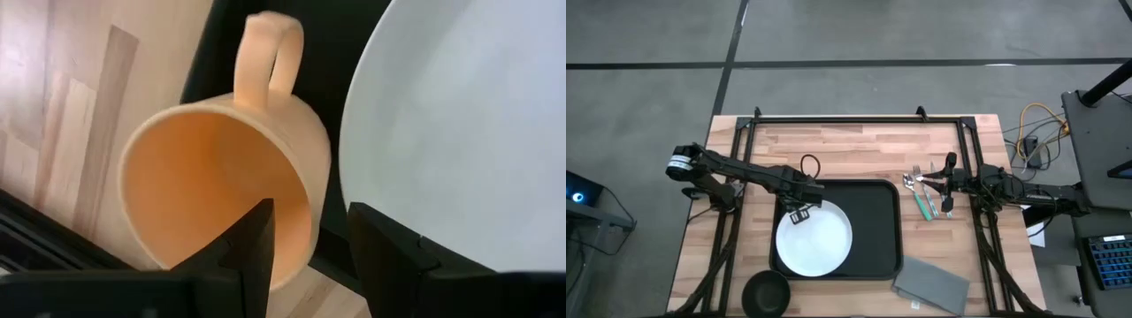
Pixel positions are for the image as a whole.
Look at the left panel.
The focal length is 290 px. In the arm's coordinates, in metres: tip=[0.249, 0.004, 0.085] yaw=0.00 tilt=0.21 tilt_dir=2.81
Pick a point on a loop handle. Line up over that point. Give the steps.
Loop handle: pixel (251, 69)
Going straight down, the gripper lands at: (318, 186)
Gap right in the picture: about -0.027 m
Gap up in the picture: about 0.053 m
Picture right, in the arm's axes = (cos(yaw), sin(yaw)) = (cos(0.00), sin(0.00)) = (1.000, 0.000)
Picture up, in the arm's axes = (-sin(yaw), cos(yaw)) = (0.000, 1.000)
Move = gap right * picture right + gap up * picture up = -0.027 * (1.000, 0.000) + 0.053 * (0.000, 1.000) = (-0.027, 0.053) m
New position = tip + move = (0.249, 0.004) + (-0.027, 0.053) = (0.222, 0.057) m
Distance to move = sqrt((-0.027)^2 + 0.053^2) = 0.059 m
Lined up before moving (within 0.02 m)? 0.059 >= 0.02, so no
